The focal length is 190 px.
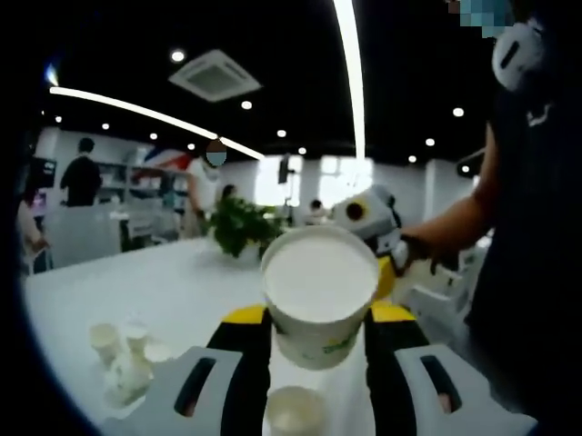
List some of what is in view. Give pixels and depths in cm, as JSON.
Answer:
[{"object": "paper cup", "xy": [319, 291], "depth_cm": 8.3}]

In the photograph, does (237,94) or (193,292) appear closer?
(193,292)

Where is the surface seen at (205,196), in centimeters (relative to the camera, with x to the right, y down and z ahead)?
(-84.5, -21.1, 137.6)

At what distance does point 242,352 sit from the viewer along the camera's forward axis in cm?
6.1

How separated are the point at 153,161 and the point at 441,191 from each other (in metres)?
7.64

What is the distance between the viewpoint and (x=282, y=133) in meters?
4.16

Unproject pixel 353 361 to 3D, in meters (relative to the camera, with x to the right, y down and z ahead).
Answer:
(0.087, 0.284, 0.316)

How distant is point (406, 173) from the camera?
4836mm

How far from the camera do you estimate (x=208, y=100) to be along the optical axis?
2116 millimetres

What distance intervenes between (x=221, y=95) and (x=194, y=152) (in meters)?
3.58

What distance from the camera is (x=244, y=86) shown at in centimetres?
190.1

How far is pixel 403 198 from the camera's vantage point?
4885 mm

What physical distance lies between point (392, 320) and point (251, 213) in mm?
784

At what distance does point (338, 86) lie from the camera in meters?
2.43

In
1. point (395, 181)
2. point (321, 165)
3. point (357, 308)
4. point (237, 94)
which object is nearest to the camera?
point (357, 308)

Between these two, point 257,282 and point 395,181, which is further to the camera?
point 395,181

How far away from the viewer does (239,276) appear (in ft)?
2.35

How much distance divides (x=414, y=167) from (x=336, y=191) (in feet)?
7.84
